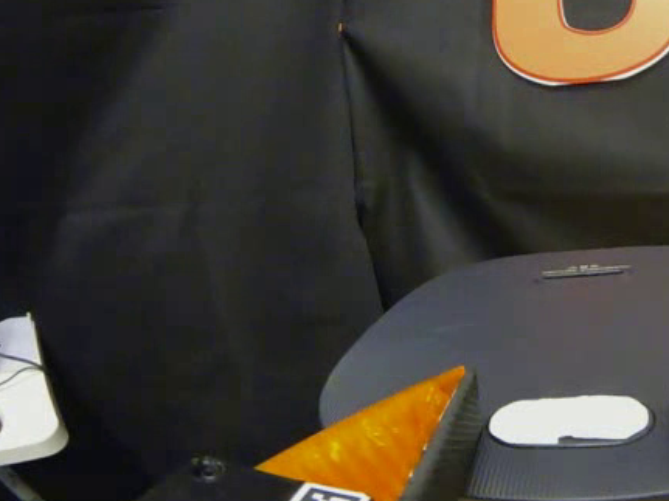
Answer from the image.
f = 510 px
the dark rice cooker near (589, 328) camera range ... 184 millimeters
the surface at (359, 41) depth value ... 730 millimeters
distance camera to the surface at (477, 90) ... 601 millimeters
